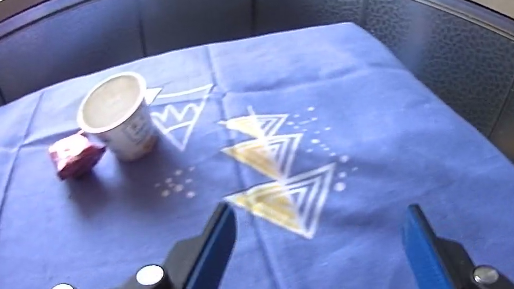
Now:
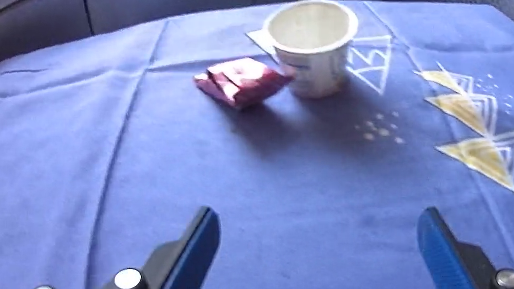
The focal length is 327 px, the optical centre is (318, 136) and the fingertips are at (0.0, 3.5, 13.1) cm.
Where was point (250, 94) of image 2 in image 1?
[73, 168]
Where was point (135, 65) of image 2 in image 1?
[15, 141]
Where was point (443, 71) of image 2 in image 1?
[251, 116]
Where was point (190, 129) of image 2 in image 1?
[43, 198]
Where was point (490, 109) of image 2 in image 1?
[287, 150]
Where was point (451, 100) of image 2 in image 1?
[245, 148]
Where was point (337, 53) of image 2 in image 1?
[126, 125]
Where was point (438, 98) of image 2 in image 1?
[233, 147]
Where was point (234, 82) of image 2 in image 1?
[63, 159]
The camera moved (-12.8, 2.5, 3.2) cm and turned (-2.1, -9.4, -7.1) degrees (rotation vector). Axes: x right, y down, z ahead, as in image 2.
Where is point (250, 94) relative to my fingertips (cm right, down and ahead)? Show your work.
In image 1: (73, 168)
Lens distortion: too large to triangulate
Estimated depth ≈ 22.6 cm
Right of the camera = (x − centre x) × depth ÷ focal length = (250 − 318) × 22.6 ÷ 327 = -4.7 cm
Down from the camera = (y − centre y) × depth ÷ focal length = (94 − 136) × 22.6 ÷ 327 = -2.9 cm
Offset = (right, down, depth) − fingertips = (-4.7, -2.9, 22.6) − (0.0, 3.5, 13.1) = (-4.7, -6.4, 9.5) cm
Between the fingers? no
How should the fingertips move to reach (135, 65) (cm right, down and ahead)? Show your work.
In image 1: (15, 141)
Lens distortion: significant, but it mostly cancels in the depth
Without the rotation = (15, 141) rotated by (2.1, 9.4, 7.1) degrees = (104, 99)
Parallax in y = 99 − 65 = 34 px
Pixels from centre = 99 − 136 = -37 px
Depth = (focal length × move down − pixels from centre × move ahead) ÷ parallax = (327 × 2.5 − (-37) × 3.2) ÷ 34 = (817.5 − (-118.4)) ÷ 34 = 935.9 ÷ 34 = 27.5 cm
Right of the camera ≈ -17.6 cm
Down from the camera ≈ -6.9 cm
Offset = (right, down, depth) − fingertips = (-17.6, -6.9, 27.5) − (0.0, 3.5, 13.1) = (-17.6, -10.4, 14.4) cm
Between the fingers? no
